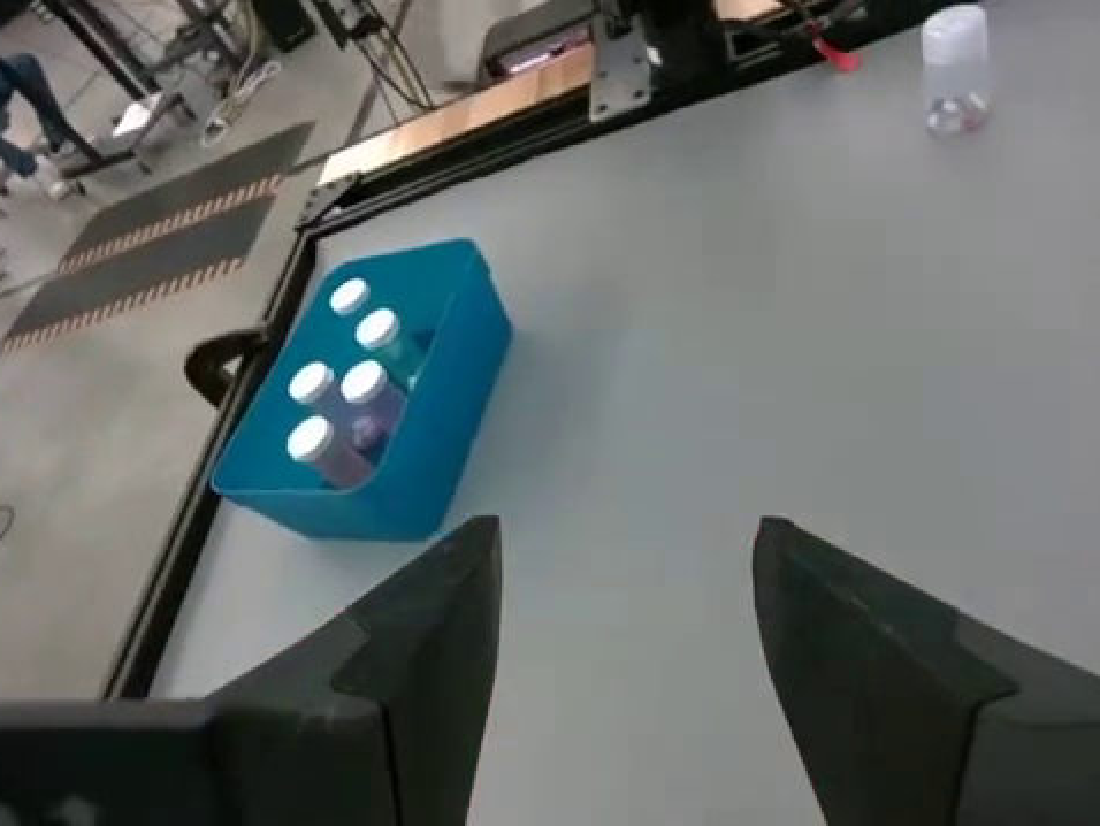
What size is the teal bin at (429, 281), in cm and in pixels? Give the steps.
True span ≈ 20.2 cm
Edges: (309, 535), (449, 242)
Apparent span = sqrt((449 - 309)^2 + (535 - 242)^2) = 325 px
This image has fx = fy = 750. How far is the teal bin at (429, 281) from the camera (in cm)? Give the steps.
Distance = focal length * true span / apparent span = 750 * 20.2 / 325 = 46.6 cm
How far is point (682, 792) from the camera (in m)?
0.300
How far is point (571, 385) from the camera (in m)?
0.451
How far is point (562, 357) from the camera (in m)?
0.467
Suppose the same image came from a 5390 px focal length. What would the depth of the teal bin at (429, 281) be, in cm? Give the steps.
Distance = focal length * true span / apparent span = 5390 * 20.2 / 325 = 335.0 cm
